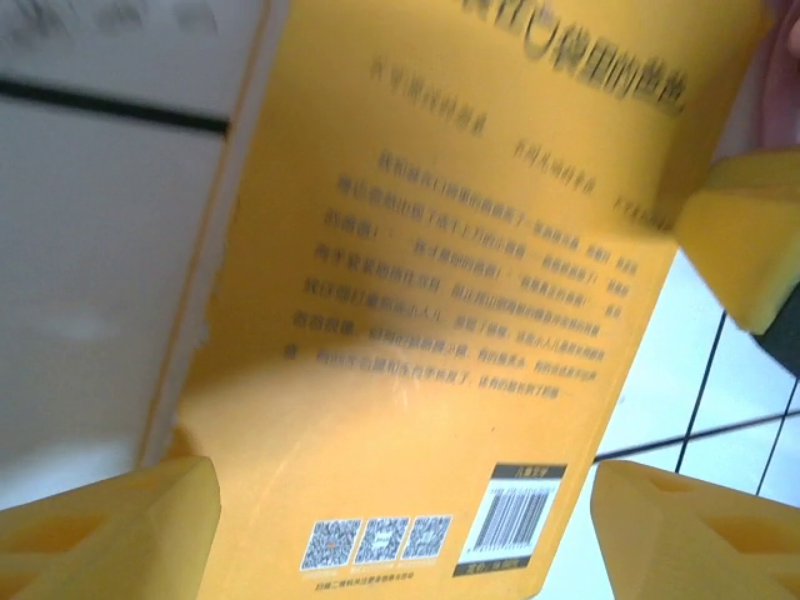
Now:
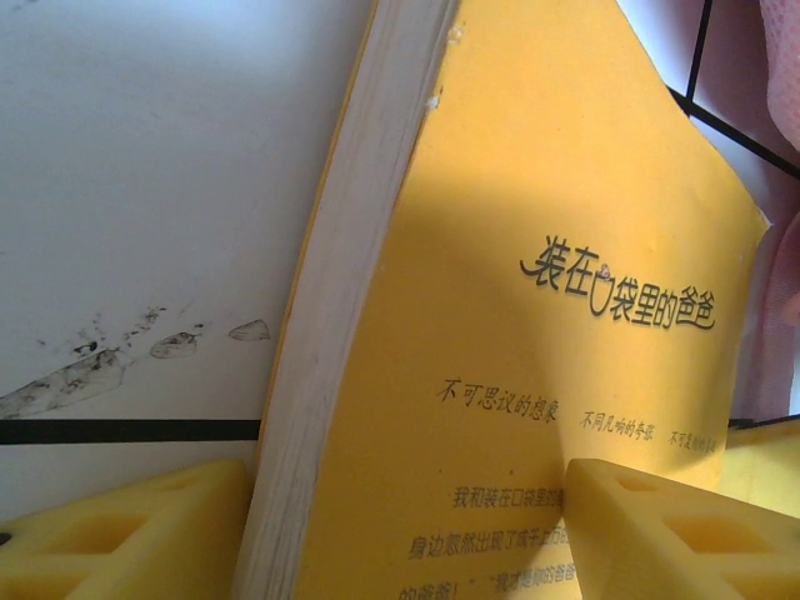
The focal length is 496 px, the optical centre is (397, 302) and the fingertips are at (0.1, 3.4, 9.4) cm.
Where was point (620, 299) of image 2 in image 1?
[564, 49]
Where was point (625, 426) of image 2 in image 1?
[562, 172]
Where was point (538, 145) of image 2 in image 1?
out of view
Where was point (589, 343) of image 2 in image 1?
[520, 84]
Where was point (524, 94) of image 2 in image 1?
out of view
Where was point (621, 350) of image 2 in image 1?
[562, 103]
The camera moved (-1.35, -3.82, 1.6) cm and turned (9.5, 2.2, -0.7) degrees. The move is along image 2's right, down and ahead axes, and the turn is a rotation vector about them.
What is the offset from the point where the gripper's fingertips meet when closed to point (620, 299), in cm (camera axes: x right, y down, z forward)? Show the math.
Match in image 1: (564, 49)
Lens distortion: small
With the camera's turn undone = (564, 49) rotated by (-9.5, -2.2, 0.7) degrees = (535, 149)
Disparity in y = 149 − 299 = -150 px
Pixels from centre = 149 − 302 = -153 px
Depth = (focal length × move down − pixels from centre × move ahead) ÷ disparity = (496 × (-3.82) − (-153) × 1.6) ÷ (-150) = (-1894.72 − (-244.8)) ÷ (-150) = -1649.92 ÷ (-150) = 11.0 cm
Right of the camera = (x − centre x) × depth ÷ focal length = (620 − 397) × 11.0 ÷ 496 = 4.9 cm
Down from the camera = (y − centre y) × depth ÷ focal length = (299 − 302) × 11.0 ÷ 496 = -0.1 cm
From the fingertips = (right, down, depth) − fingertips = (4.9, -0.1, 11.0) − (0.1, 3.4, 9.4) = (4.8, -3.5, 1.6) cm
Between the fingers? no
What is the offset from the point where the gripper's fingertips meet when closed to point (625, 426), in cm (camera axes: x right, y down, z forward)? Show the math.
Match in image 1: (562, 172)
Lens distortion: small
With the camera's turn undone = (562, 172) rotated by (-9.5, -2.2, 0.7) degrees = (538, 260)
Disparity in y = 260 − 426 = -166 px
Pixels from centre = 260 − 302 = -42 px
Depth = (focal length × move down − pixels from centre × move ahead) ÷ disparity = (496 × (-3.82) − (-42) × 1.6) ÷ (-166) = (-1894.72 − (-67.2)) ÷ (-166) = -1827.52 ÷ (-166) = 11.0 cm
Right of the camera = (x − centre x) × depth ÷ focal length = (625 − 397) × 11.0 ÷ 496 = 5.1 cm
Down from the camera = (y − centre y) × depth ÷ focal length = (426 − 302) × 11.0 ÷ 496 = 2.8 cm
From the fingertips = (right, down, depth) − fingertips = (5.1, 2.8, 11.0) − (0.1, 3.4, 9.4) = (5.0, -0.6, 1.6) cm
Between the fingers? no
